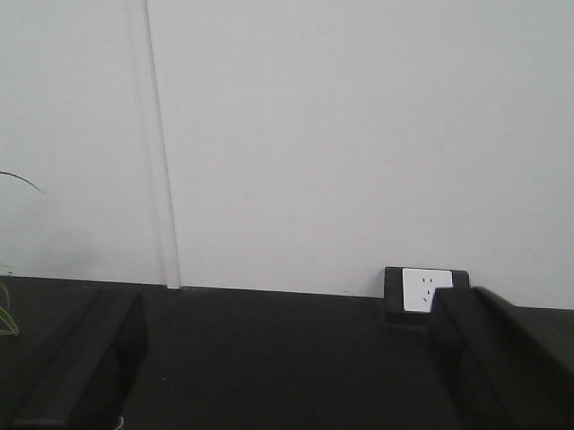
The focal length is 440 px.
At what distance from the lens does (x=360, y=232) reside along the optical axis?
832 mm

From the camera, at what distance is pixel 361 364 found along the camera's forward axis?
679mm

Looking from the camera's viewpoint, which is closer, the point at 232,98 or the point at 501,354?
the point at 501,354

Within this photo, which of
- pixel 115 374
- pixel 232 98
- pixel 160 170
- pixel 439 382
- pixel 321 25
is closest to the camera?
pixel 115 374

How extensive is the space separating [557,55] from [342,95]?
1.092 feet

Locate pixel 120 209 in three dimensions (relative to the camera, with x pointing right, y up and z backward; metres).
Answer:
(-0.339, -0.017, -0.913)

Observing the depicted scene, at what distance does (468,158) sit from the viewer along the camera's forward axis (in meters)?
0.755

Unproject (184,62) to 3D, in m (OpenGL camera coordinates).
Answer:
(-0.183, 0.250, -0.799)

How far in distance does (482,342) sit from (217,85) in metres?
0.766

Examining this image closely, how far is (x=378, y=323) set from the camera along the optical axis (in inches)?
30.75

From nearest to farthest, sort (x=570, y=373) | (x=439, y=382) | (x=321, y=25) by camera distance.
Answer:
(x=570, y=373), (x=439, y=382), (x=321, y=25)

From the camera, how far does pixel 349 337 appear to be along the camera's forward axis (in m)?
0.747

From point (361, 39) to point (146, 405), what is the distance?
2.111 ft

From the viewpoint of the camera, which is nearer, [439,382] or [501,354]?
[501,354]

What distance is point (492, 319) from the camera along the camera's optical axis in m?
0.098

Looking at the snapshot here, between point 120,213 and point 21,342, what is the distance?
28.7cm

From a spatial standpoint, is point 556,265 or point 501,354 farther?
point 556,265

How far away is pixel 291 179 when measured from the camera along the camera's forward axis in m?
0.826

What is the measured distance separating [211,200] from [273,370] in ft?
1.146

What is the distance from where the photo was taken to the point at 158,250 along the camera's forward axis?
36.49 inches

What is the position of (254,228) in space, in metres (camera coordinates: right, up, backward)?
(-0.063, -0.055, -0.871)

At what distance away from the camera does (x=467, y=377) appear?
8.9 cm

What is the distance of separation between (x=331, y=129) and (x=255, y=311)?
0.366 metres
